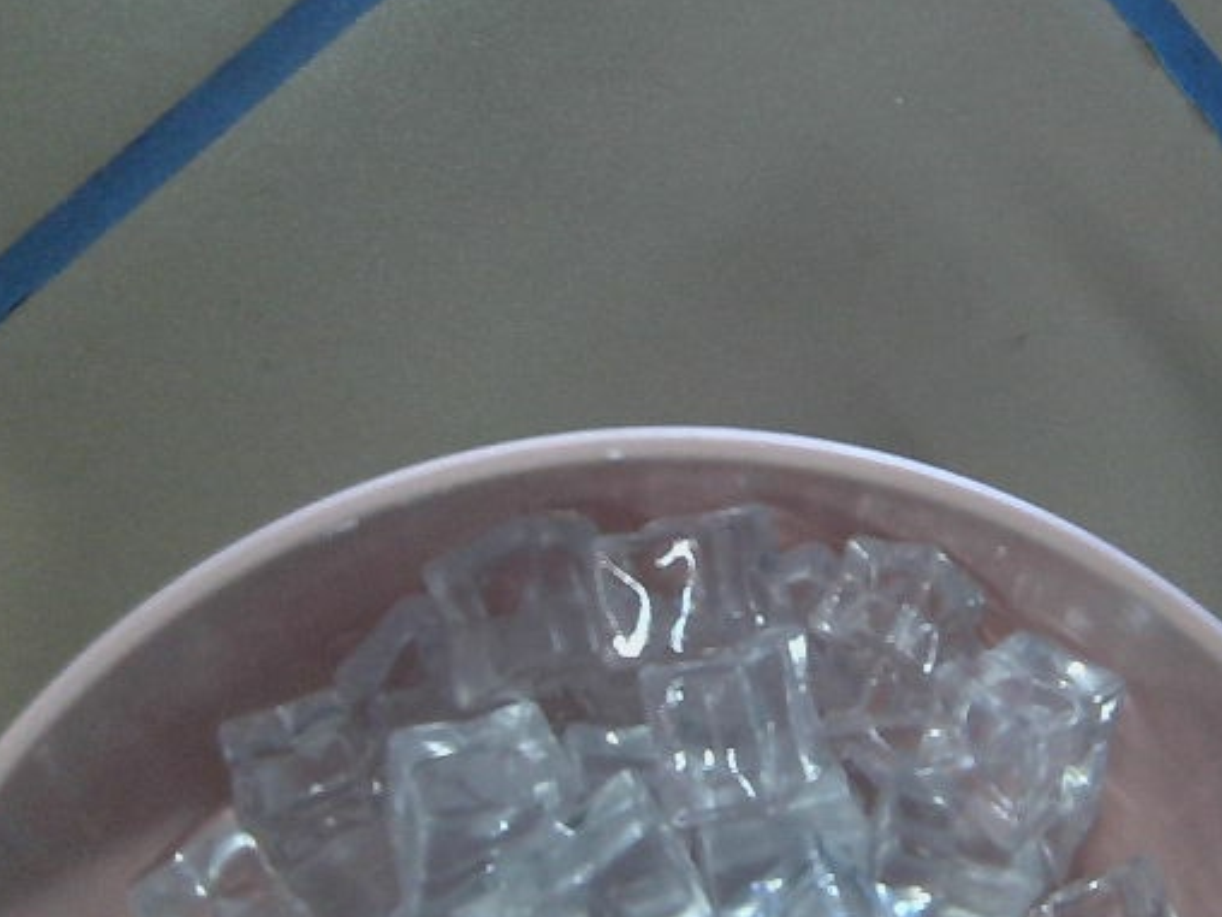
To grasp the ice at column 732, row 716, the gripper must open about 2.5 cm.
The camera sees the ice at column 732, row 716 at a depth of 17.2 cm.
